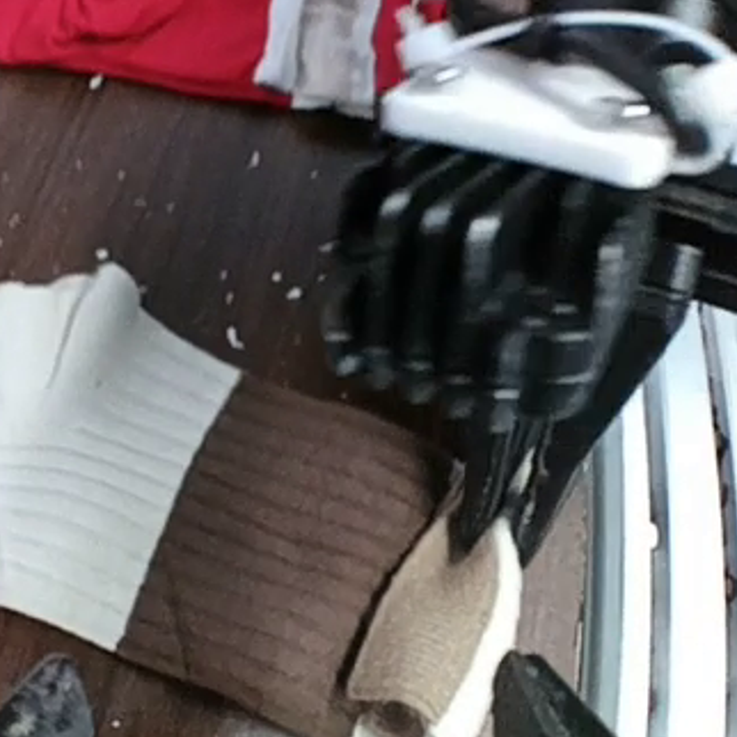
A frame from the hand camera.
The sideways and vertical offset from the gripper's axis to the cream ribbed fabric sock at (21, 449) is 6.9 centimetres to the left and 2.4 centimetres down.
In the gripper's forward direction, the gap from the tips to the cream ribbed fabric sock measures 8.7 centimetres.
